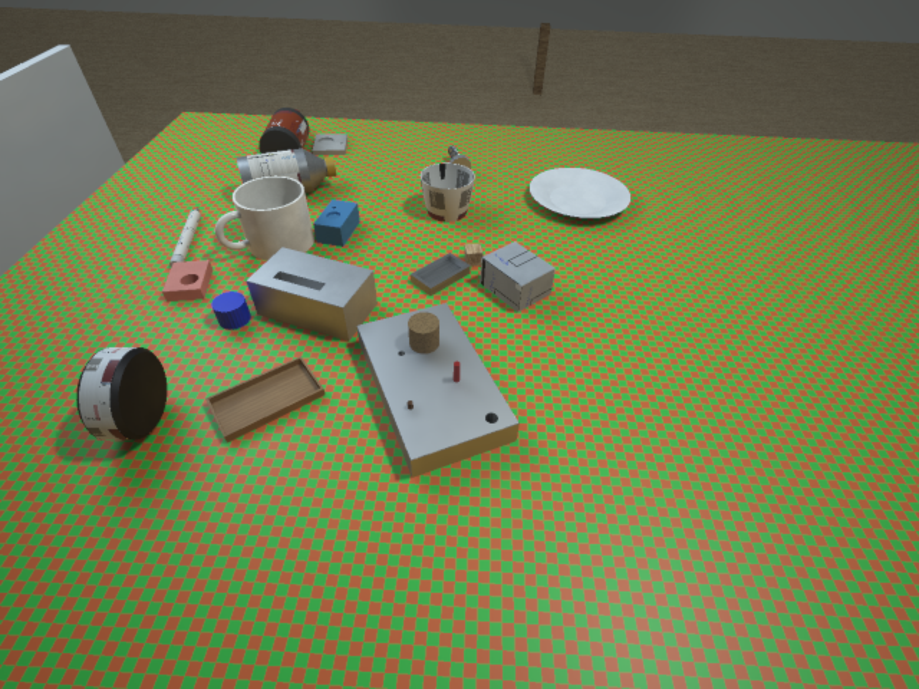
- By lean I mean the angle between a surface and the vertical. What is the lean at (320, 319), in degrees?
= 0
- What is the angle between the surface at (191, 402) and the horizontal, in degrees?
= 0
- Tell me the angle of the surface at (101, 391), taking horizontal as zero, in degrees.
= 37
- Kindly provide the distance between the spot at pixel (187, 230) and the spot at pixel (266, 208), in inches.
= 4
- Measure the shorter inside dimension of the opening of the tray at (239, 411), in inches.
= 2
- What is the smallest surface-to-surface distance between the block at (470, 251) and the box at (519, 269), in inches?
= 1
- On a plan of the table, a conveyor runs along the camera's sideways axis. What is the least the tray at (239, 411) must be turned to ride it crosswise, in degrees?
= 52
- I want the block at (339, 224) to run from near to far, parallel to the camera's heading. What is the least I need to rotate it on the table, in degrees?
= 11
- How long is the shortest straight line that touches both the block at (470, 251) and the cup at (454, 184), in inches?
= 3
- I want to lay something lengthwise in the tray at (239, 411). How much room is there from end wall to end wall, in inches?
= 4
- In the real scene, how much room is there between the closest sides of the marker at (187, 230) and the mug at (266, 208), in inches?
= 2
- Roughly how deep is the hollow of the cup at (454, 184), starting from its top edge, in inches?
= 2
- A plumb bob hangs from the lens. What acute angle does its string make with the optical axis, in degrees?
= 45
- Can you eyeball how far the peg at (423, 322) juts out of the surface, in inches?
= 1
